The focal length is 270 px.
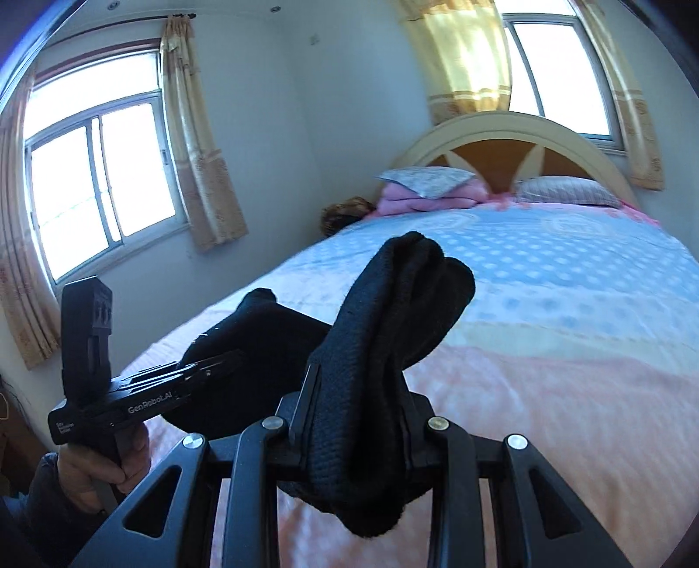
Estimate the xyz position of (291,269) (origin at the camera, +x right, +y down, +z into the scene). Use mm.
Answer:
(-209, -107, 897)

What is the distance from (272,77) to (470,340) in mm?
2326

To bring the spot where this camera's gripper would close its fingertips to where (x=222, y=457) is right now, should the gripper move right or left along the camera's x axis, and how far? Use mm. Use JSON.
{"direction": "left", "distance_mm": 40}

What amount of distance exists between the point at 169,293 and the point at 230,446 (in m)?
1.560

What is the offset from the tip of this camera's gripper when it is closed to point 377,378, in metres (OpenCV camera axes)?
(0.008, -0.009, -0.037)

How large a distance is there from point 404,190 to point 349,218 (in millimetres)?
516

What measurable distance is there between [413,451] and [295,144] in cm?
218.8

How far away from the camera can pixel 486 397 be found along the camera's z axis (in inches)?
10.20

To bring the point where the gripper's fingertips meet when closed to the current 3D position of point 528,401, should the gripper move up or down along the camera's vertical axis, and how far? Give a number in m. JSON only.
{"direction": "down", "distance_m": 0.072}

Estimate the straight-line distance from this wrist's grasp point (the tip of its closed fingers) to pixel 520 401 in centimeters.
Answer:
22.0

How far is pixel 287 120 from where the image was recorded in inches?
67.42

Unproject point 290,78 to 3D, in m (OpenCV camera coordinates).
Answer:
(-0.532, -1.887, 1.649)

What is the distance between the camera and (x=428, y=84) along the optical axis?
1.240m

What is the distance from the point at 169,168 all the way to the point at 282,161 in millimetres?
836

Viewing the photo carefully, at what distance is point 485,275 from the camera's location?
0.519 meters

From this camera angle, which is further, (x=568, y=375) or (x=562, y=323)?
(x=562, y=323)

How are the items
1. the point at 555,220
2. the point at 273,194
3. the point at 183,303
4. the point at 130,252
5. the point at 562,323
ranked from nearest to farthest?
the point at 562,323 < the point at 555,220 < the point at 130,252 < the point at 183,303 < the point at 273,194

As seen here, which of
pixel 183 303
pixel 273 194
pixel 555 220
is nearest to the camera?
pixel 555 220

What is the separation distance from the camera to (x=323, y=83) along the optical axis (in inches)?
62.72

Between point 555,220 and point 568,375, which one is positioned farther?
point 555,220

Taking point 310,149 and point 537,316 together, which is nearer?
point 537,316

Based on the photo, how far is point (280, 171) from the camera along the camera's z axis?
1725mm

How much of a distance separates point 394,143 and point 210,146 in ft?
3.909

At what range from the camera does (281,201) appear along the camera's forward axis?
1.759 meters

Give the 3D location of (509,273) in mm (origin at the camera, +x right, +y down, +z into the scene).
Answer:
(334, -59, 502)

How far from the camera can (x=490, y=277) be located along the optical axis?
50.9cm

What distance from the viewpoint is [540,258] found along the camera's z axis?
0.524 metres
